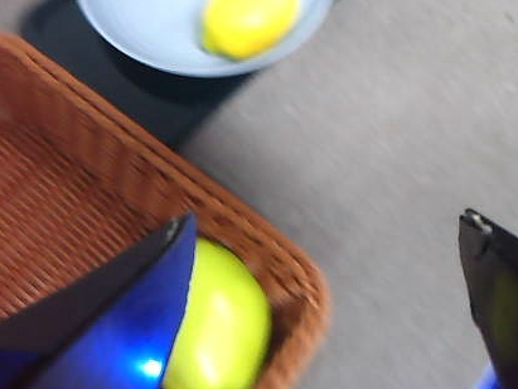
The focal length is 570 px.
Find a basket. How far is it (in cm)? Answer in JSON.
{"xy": [44, 182], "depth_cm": 39.3}
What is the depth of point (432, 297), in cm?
9.0
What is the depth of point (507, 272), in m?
0.087
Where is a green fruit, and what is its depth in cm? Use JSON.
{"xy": [223, 335], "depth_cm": 8.0}
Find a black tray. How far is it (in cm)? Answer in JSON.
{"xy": [164, 101], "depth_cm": 42.9}
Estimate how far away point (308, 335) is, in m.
0.312
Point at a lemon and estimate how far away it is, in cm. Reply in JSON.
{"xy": [251, 11], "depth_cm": 40.8}
